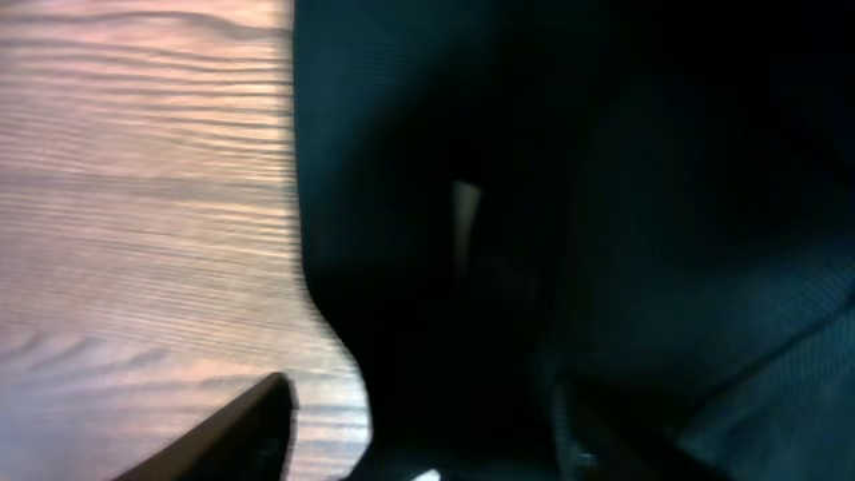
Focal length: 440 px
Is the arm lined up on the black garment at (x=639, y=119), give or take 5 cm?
No
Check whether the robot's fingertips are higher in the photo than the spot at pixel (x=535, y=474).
Yes
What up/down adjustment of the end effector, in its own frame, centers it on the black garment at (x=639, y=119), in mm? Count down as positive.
-46
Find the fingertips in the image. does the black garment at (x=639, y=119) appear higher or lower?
Higher
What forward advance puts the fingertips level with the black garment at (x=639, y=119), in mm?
83
